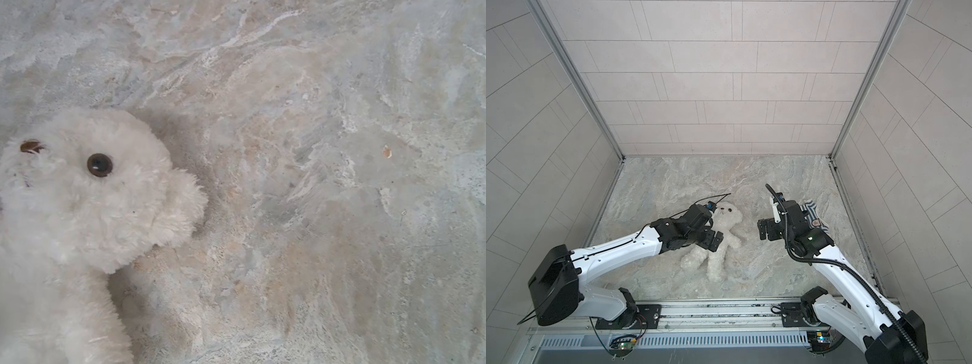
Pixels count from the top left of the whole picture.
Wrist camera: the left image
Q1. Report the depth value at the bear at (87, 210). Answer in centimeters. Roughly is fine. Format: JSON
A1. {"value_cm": 22}

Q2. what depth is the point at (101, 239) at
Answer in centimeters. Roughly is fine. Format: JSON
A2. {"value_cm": 23}

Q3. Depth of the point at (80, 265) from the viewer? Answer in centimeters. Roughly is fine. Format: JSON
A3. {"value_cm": 23}

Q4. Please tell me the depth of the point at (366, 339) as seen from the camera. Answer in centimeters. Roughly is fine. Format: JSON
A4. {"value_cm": 22}

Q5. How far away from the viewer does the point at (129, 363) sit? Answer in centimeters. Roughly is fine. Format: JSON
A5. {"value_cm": 21}

